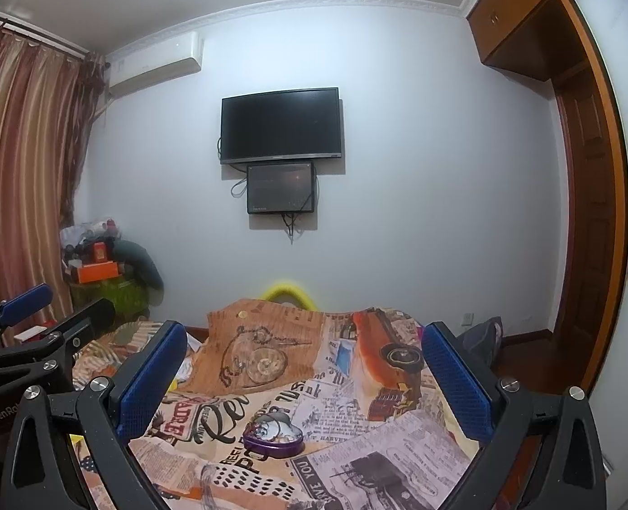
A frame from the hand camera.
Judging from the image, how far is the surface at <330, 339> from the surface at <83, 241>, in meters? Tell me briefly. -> Close to 1.67 m.
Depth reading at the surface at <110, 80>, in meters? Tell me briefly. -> I'd say 1.44 m.
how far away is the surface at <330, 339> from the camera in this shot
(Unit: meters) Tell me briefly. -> I'd estimate 0.91 m.
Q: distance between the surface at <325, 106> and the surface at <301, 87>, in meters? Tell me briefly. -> Close to 0.24 m.
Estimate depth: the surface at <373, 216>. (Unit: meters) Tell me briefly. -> It's roughly 1.60 m from the lens.
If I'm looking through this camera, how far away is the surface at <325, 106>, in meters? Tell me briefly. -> Somewhere near 1.45 m.
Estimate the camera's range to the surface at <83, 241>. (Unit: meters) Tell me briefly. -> The surface at <83, 241> sits about 1.37 m away.
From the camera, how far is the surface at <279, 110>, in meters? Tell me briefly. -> About 1.48 m from the camera.
